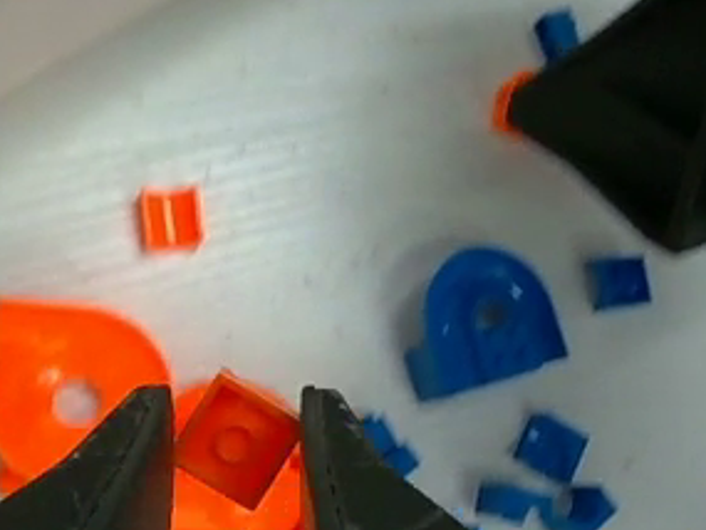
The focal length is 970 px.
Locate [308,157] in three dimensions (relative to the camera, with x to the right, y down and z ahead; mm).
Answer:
(-14, -32, 291)

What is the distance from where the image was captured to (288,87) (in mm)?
293

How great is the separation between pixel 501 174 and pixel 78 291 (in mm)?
136

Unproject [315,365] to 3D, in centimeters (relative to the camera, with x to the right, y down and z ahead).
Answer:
(-1.1, 2.9, 28.0)

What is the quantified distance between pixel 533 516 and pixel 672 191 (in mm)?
108

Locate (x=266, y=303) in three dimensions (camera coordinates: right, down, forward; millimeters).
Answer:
(-25, 11, 278)

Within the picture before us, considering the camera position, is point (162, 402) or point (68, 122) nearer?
point (162, 402)

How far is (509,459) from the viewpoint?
0.961 ft

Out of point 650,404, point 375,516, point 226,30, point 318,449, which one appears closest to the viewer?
point 375,516

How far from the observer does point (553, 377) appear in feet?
0.99

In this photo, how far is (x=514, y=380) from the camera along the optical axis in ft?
0.98

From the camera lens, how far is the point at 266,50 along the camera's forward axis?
0.29m

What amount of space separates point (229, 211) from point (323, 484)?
18.2cm

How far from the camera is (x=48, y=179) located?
10.43 inches

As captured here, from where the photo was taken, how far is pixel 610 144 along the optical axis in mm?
257

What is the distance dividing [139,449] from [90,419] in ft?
0.49

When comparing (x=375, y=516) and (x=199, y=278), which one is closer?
(x=375, y=516)

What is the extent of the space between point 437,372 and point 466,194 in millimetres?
62

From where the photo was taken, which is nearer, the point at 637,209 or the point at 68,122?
the point at 637,209

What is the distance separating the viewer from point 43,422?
24.2cm

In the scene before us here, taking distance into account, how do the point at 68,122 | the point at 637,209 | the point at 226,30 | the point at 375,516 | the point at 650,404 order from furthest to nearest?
1. the point at 650,404
2. the point at 226,30
3. the point at 68,122
4. the point at 637,209
5. the point at 375,516

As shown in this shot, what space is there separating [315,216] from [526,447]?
93mm

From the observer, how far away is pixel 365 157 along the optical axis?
29.6 centimetres
